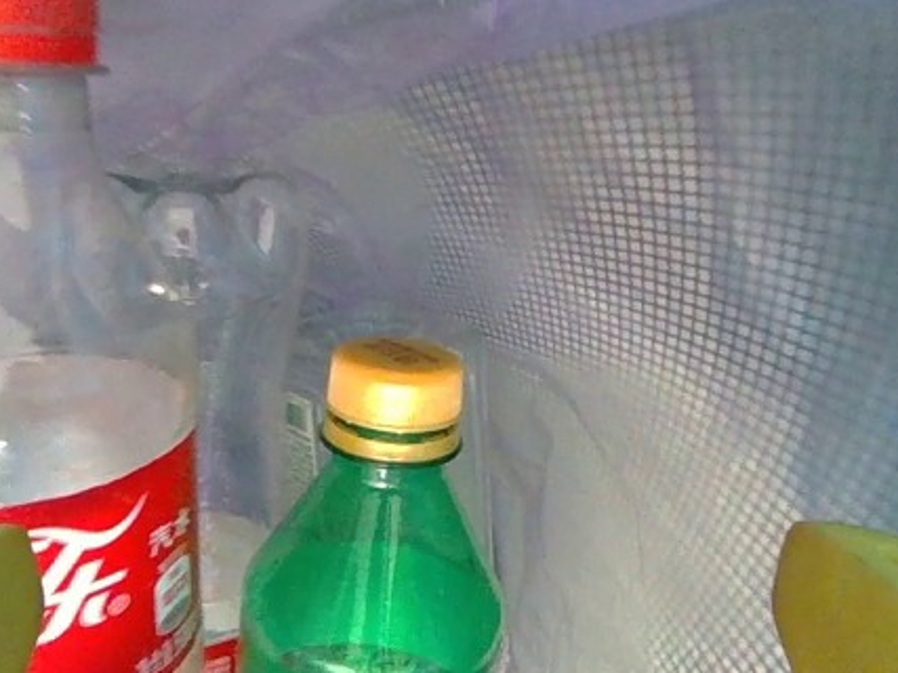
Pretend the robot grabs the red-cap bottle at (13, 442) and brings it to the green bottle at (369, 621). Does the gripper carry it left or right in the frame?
right
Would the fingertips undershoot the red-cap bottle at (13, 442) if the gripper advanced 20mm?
yes
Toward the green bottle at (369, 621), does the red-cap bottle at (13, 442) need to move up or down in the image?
down
